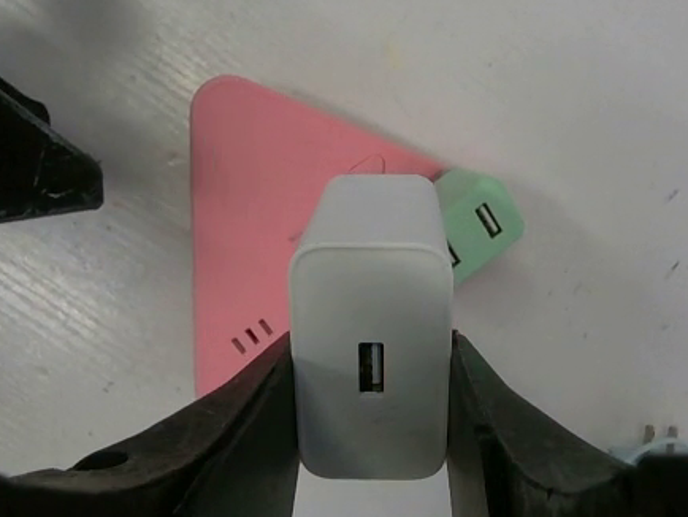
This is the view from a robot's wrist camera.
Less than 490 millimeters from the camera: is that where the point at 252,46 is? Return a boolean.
true
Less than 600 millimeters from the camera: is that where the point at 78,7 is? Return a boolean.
true
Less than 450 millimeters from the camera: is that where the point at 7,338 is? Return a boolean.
true
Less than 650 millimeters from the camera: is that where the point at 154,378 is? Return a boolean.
true
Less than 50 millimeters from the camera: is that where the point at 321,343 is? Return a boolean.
false
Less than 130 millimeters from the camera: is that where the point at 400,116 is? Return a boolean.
false
